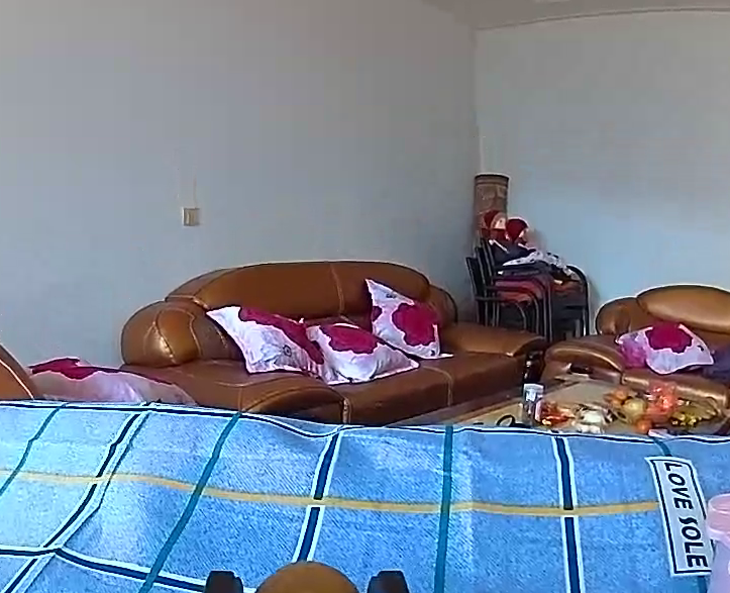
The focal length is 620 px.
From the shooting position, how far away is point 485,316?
13.214ft

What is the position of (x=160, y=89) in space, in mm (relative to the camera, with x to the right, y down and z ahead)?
(-924, -1014, 2714)

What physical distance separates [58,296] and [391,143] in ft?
7.58

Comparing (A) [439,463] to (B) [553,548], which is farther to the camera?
(A) [439,463]

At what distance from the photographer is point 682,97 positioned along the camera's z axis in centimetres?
367.9

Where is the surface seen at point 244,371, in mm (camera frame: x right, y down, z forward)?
(-441, 271, 2244)

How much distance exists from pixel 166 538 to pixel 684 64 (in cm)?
442.7

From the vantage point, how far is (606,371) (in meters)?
3.04

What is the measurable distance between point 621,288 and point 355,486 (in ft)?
13.14

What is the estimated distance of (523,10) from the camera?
414.1 centimetres

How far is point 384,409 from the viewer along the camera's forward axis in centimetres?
239.5

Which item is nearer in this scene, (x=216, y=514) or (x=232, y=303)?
(x=216, y=514)

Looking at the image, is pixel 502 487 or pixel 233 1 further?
pixel 233 1

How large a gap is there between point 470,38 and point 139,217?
3.15 meters

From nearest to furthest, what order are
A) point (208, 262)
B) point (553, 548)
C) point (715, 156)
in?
1. point (553, 548)
2. point (208, 262)
3. point (715, 156)

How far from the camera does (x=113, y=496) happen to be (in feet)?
1.19

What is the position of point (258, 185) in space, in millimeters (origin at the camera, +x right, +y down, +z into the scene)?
(-532, -585, 3152)

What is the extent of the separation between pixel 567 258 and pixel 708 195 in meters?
1.11

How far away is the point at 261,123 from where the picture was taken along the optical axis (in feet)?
10.35

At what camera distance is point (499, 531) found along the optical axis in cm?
33.4

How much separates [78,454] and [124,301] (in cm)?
235.1

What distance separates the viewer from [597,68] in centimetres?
405.1

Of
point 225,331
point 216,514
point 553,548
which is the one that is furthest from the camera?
point 225,331
